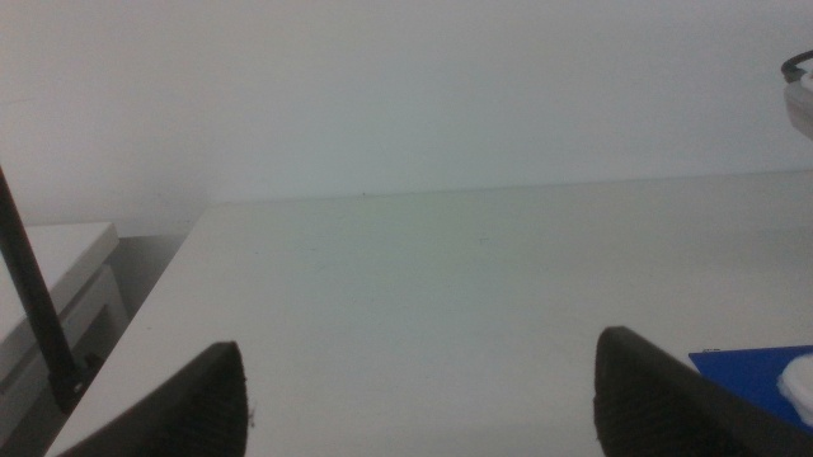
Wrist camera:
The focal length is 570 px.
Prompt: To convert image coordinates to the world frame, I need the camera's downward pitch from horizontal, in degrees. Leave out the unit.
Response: 26

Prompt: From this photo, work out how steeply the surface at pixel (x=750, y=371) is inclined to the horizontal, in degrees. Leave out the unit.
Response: 2

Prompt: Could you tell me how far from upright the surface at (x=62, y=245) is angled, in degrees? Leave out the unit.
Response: 89

